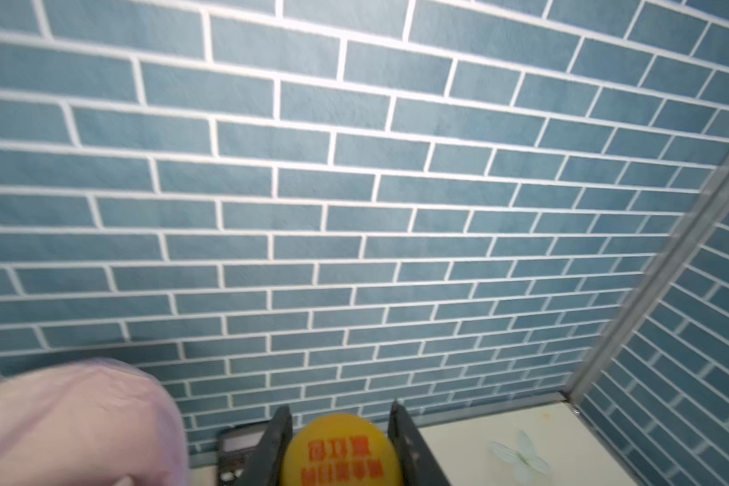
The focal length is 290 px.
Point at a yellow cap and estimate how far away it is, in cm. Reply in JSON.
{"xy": [342, 451], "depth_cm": 7.6}
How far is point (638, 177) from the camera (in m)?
0.478
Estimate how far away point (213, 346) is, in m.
0.446
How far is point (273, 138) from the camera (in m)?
0.322
